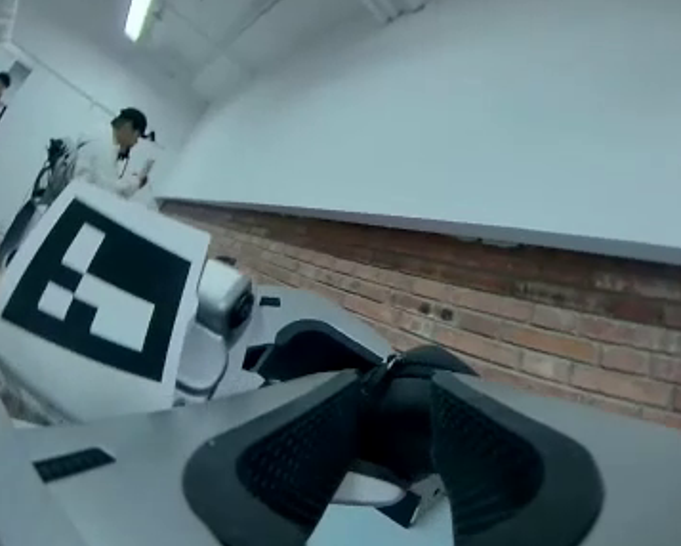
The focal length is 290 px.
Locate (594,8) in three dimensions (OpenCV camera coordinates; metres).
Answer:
(0.889, -0.952, 0.532)

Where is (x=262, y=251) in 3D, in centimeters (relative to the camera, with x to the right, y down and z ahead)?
(-40.6, -10.9, 149.9)

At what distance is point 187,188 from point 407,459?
269.9cm

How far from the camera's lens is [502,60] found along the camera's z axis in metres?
0.75

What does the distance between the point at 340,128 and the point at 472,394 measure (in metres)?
1.31

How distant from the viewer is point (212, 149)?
2.33 m

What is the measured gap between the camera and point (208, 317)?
4.40 inches

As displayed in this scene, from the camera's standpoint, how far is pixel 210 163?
218.8 centimetres

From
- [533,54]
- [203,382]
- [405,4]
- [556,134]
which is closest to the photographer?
[203,382]

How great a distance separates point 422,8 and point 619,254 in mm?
1680

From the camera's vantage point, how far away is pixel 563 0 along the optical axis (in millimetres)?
627

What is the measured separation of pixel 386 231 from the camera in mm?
1006

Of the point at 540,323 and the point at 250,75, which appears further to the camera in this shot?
the point at 250,75

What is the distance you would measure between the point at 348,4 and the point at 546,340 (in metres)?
2.34

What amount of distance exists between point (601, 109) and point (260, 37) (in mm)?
2807

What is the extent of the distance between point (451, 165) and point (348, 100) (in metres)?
0.78

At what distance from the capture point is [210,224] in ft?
7.06

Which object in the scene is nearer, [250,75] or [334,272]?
[334,272]

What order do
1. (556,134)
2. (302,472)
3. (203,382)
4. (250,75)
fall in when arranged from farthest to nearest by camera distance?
(250,75) > (556,134) > (203,382) > (302,472)

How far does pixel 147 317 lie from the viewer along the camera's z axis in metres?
0.09

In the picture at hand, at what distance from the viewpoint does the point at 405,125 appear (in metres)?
0.95

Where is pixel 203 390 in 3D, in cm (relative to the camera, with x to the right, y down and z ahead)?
(-5.3, 4.5, 10.6)

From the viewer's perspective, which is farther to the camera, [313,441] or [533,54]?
[533,54]
